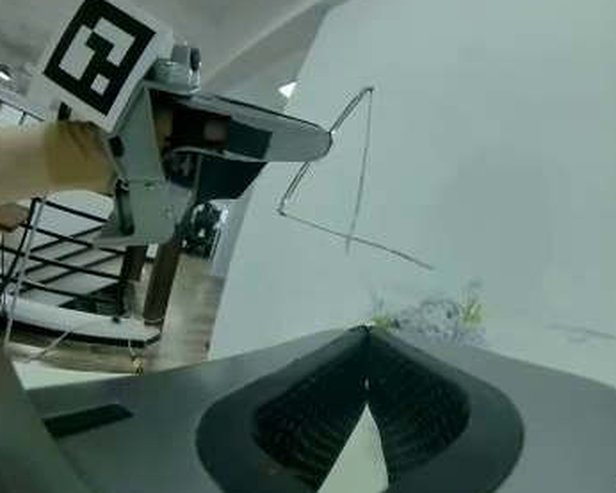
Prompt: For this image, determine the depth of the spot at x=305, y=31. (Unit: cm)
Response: Roughly 117.6 cm from the viewpoint.

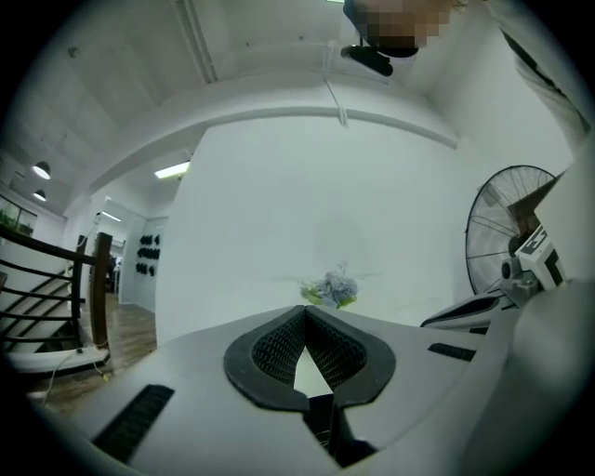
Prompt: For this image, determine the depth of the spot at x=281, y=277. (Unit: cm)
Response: Roughly 51.8 cm from the viewpoint.

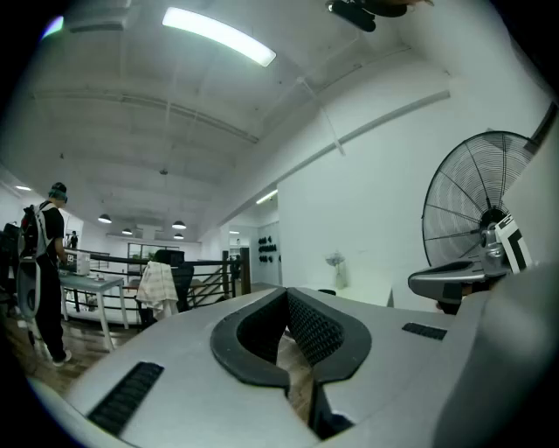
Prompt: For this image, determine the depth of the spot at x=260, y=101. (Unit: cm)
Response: Roughly 163.9 cm from the viewpoint.

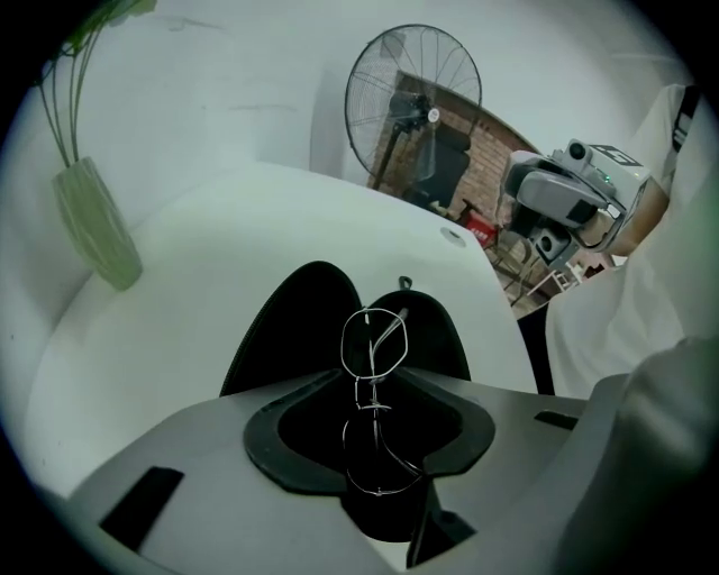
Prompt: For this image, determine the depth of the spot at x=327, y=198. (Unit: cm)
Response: Roughly 27.4 cm from the viewpoint.

